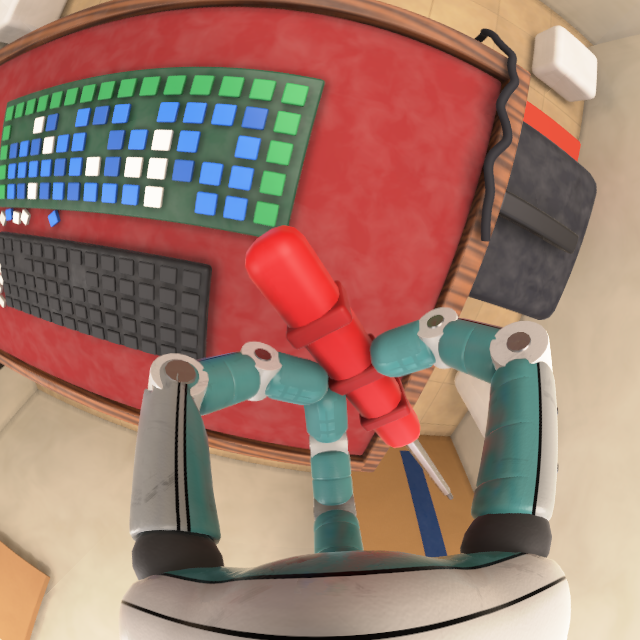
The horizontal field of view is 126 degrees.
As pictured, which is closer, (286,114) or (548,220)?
(286,114)

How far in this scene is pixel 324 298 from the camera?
95 mm

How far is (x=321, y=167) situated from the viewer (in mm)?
387

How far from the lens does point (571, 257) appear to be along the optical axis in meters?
0.53

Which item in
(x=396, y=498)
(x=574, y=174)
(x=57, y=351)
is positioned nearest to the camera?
(x=574, y=174)

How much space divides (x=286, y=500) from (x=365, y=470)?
4.134 feet

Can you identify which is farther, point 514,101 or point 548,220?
point 548,220

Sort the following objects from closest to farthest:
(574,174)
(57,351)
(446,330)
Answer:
(446,330), (574,174), (57,351)

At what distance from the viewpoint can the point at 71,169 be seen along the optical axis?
33.5 cm

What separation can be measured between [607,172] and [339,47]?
1384 millimetres

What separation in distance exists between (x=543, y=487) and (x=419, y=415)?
176.9cm

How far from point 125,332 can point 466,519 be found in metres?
1.68

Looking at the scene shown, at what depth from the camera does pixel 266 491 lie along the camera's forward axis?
1637mm

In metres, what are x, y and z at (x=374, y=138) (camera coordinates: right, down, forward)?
(0.080, -0.268, 0.366)

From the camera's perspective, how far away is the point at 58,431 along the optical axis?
4.565ft

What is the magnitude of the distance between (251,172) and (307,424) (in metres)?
0.37

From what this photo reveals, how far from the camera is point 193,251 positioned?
0.44 metres

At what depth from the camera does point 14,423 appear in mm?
1215

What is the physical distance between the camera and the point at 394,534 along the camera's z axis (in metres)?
1.05

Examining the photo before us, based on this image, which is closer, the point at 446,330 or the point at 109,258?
the point at 446,330

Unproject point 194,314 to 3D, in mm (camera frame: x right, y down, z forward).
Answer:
(-214, -9, 464)

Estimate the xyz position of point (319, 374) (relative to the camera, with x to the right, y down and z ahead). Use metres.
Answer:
(0.000, 0.021, 0.109)

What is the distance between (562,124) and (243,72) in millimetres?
1568
